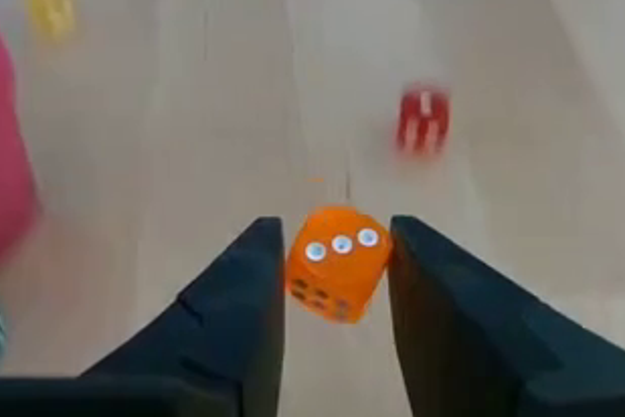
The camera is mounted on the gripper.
**To pick up the small orange die located at [336, 262], how wide is it across?**
0.014 meters.

